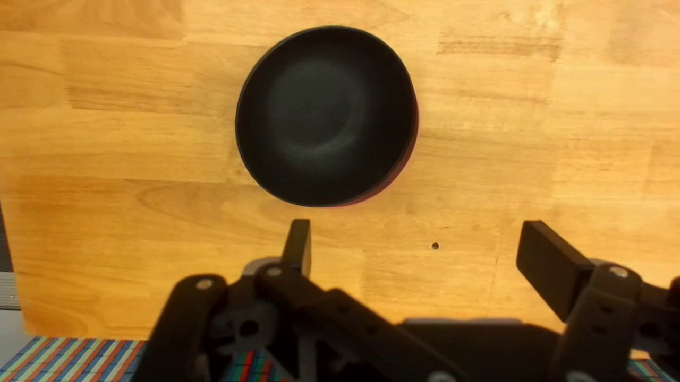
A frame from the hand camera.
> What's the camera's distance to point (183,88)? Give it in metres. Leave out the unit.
0.426
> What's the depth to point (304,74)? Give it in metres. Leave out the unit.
0.418
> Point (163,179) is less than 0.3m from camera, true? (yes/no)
no
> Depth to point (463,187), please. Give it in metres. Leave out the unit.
0.460
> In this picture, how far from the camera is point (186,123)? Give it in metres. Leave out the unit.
0.437
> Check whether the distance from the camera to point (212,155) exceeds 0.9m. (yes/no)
no
